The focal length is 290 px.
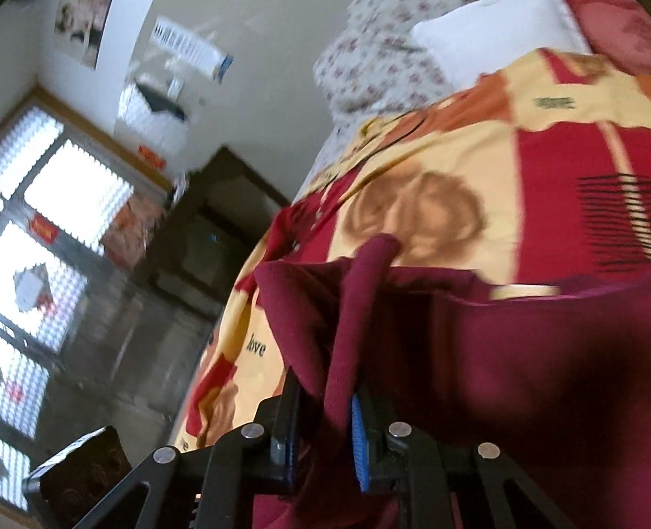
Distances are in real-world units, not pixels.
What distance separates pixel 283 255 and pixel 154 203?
1.812m

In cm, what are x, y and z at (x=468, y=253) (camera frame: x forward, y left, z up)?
(24.0, -12.9, 1.3)

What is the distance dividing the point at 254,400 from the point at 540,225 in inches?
15.33

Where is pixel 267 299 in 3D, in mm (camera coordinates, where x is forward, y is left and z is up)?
(118, 24, -14)

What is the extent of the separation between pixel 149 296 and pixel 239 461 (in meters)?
2.399

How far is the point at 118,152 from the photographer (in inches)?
72.88

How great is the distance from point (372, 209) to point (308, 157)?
130.9 cm

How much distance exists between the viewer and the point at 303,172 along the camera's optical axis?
167.1 centimetres

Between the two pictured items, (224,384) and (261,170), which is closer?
(224,384)

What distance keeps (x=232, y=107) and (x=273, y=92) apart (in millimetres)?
285

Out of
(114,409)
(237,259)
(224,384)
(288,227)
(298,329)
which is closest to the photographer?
(298,329)

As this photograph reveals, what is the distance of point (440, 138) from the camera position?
0.323m

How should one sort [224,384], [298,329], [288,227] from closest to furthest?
[298,329] < [224,384] < [288,227]

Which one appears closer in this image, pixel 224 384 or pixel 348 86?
pixel 224 384

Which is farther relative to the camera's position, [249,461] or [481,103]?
[481,103]

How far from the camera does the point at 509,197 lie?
258mm

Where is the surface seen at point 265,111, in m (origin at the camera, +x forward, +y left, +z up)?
(1.348, 0.304, 0.812)

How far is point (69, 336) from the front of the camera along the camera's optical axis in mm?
1472

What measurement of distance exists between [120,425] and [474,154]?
2.596 m

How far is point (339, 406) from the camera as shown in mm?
86

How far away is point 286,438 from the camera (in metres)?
0.065

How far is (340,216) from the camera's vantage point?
415mm

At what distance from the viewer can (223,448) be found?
0.199 ft
